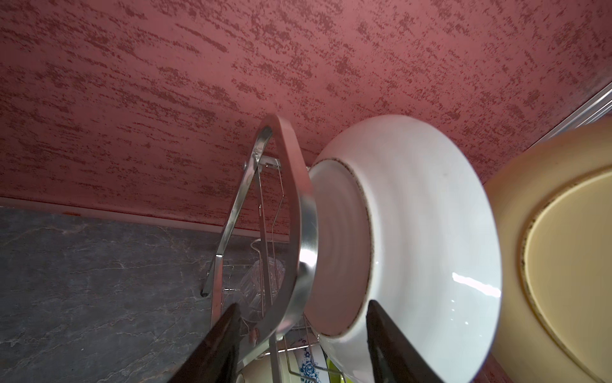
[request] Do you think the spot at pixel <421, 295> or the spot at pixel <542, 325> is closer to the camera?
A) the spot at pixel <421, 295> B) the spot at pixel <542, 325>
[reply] A
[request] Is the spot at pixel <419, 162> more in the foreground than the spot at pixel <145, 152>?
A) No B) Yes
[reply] B
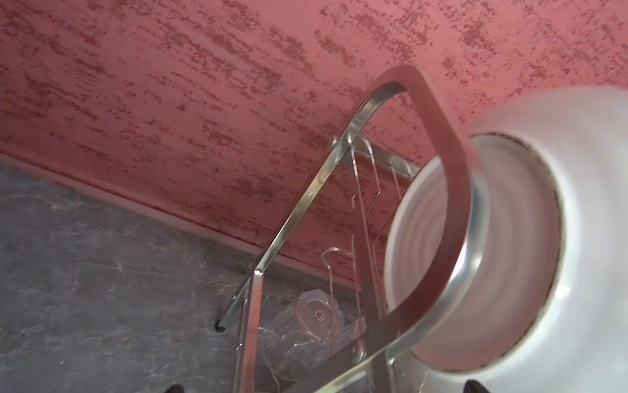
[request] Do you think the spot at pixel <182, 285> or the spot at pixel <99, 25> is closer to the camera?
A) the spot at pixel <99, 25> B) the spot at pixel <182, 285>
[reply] A
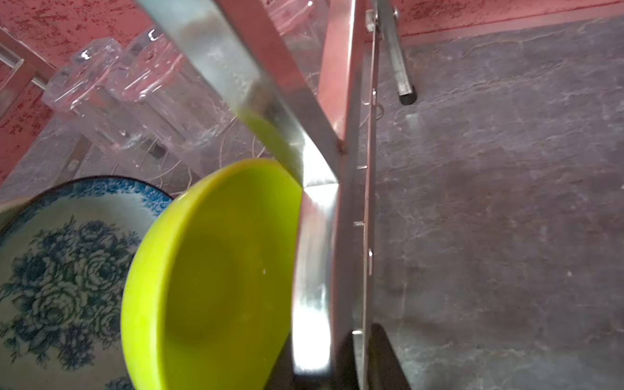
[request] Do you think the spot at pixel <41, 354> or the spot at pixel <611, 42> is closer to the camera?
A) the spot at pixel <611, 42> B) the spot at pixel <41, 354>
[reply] B
